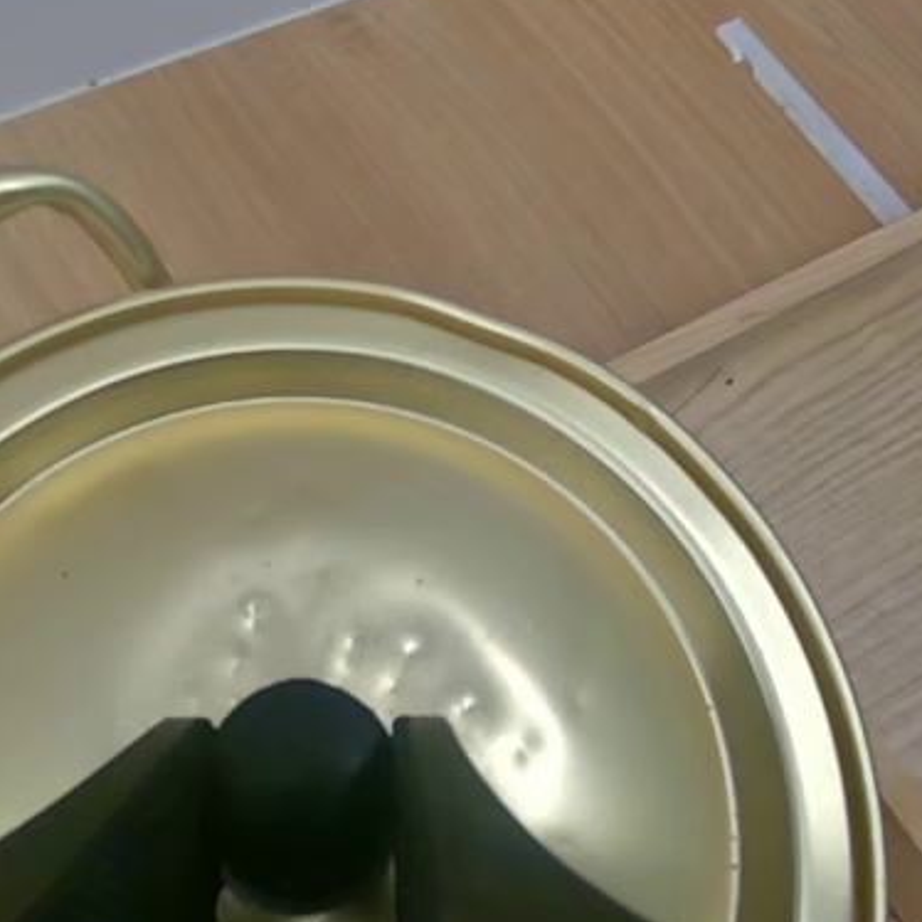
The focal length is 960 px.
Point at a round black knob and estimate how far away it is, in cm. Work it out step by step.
Pixel: (304, 780)
Opposite edges: (295, 678), (317, 911)
Apparent size = √((317 - 295)² + (911 - 678)²) = 234 px
Physical size ≈ 2.8 cm
Depth = focal length × physical size / apparent size = 960 × 2.8 / 234 = 11.5 cm
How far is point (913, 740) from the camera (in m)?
0.216
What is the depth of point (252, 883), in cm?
11.6
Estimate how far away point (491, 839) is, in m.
0.086
